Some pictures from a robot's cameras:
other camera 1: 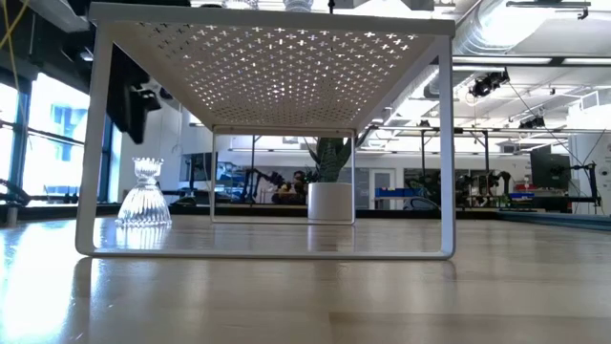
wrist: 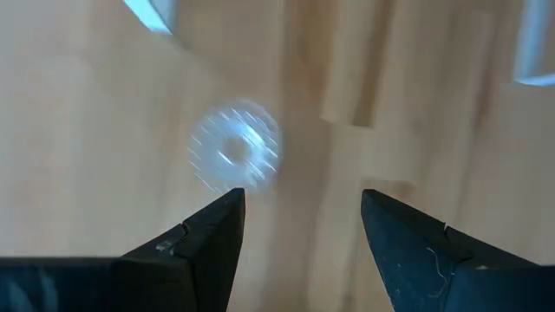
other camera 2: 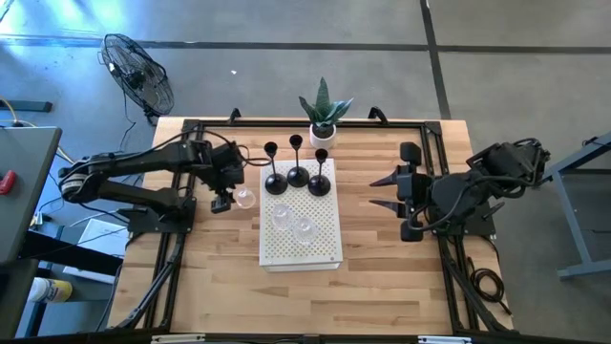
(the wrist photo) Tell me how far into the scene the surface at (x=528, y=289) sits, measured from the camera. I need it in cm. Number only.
4.3
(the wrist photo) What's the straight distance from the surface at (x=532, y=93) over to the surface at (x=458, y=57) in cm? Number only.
8.1
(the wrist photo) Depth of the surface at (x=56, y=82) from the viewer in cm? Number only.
19.9
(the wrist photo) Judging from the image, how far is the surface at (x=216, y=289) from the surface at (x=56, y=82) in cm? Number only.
20.9
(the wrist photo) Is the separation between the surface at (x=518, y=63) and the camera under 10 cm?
no
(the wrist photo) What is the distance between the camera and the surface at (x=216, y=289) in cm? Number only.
7.4
